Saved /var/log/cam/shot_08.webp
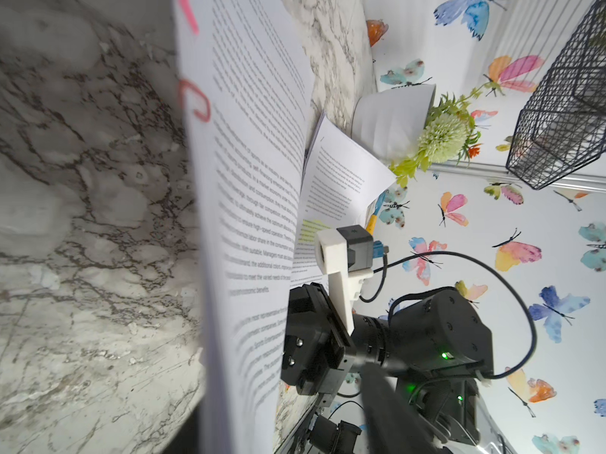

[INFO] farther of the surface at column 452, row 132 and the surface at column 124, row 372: The surface at column 452, row 132.
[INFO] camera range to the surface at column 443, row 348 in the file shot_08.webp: 19.6 centimetres.
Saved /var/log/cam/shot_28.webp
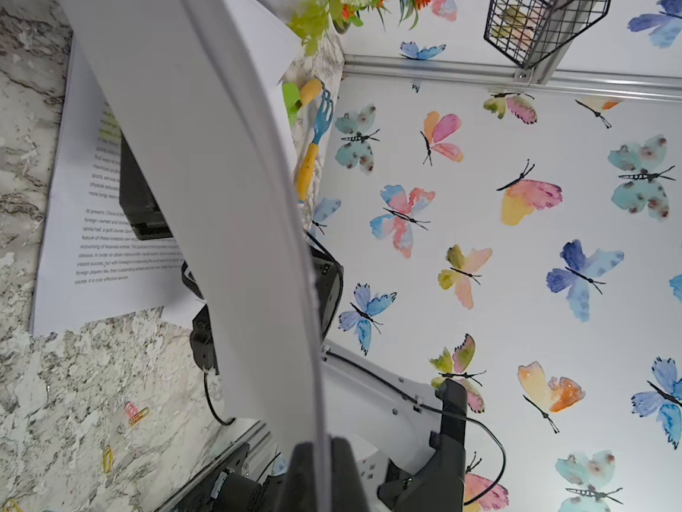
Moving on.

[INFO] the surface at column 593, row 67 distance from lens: 79.4 centimetres.
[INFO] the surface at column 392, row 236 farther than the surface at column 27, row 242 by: 65.7 centimetres.
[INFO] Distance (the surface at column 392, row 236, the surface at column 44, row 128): 72.8 centimetres.
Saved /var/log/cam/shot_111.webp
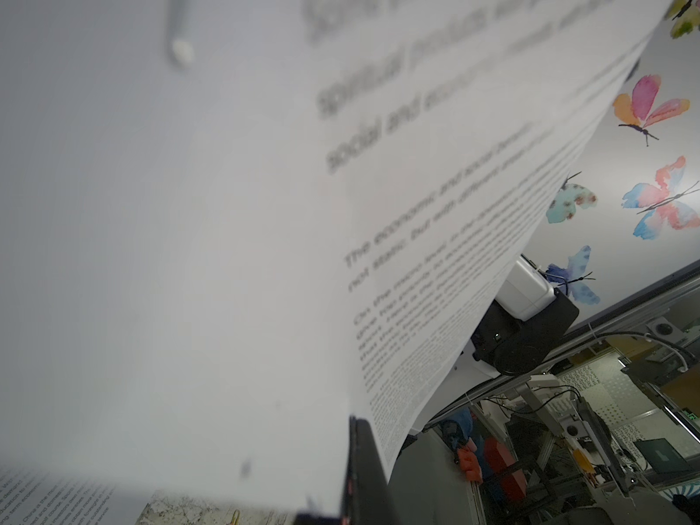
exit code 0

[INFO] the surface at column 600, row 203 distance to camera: 66.4 centimetres.
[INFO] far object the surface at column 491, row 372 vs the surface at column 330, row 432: The surface at column 491, row 372.
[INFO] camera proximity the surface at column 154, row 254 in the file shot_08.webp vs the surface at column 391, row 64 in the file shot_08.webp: The surface at column 154, row 254 in the file shot_08.webp.
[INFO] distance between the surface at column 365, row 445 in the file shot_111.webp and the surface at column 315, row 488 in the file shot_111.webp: 2.0 centimetres.
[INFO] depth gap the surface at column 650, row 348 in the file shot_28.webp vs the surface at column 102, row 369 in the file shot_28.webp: 47.0 centimetres.
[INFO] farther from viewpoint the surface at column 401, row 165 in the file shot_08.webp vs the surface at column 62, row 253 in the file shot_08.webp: The surface at column 401, row 165 in the file shot_08.webp.
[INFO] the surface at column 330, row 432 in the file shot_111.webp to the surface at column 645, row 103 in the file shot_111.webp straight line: 83.9 centimetres.
